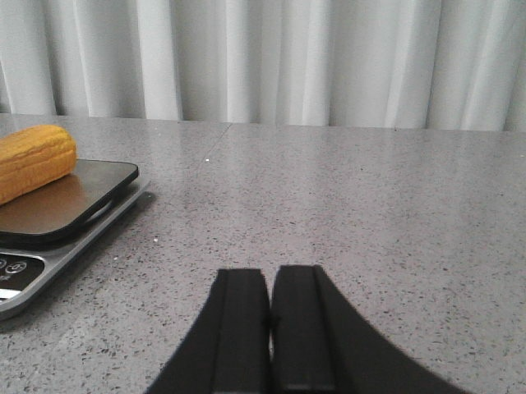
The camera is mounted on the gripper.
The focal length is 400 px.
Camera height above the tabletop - 17.7 cm
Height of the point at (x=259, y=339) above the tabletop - 12.0 cm
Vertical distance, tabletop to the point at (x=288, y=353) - 11.9 cm
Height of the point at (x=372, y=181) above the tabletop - 0.0 cm
